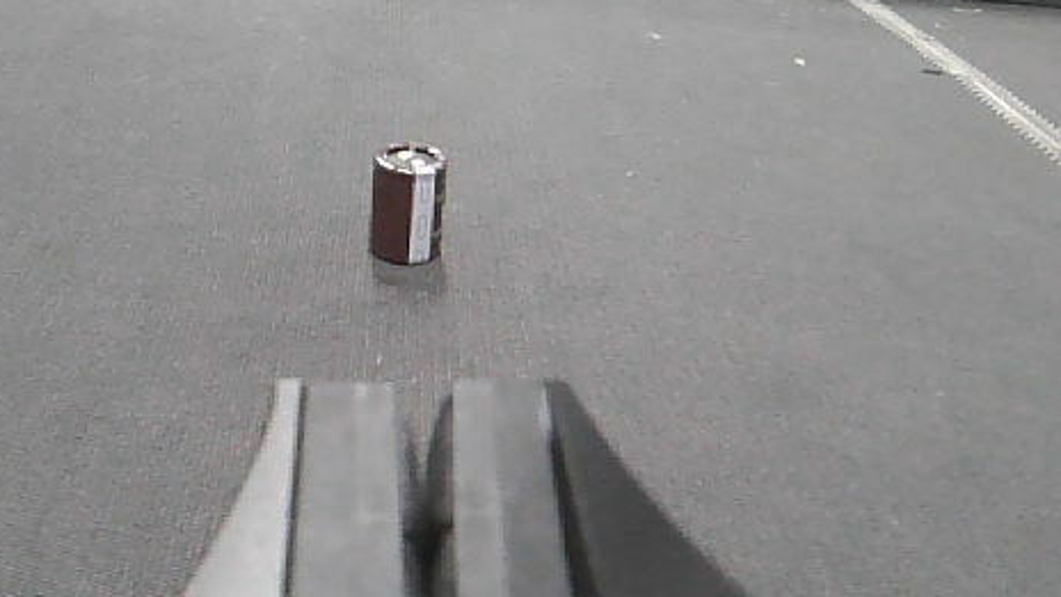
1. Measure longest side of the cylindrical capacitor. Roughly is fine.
48 millimetres.
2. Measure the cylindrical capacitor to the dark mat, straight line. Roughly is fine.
157 millimetres.
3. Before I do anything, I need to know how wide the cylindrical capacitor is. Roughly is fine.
28 millimetres.
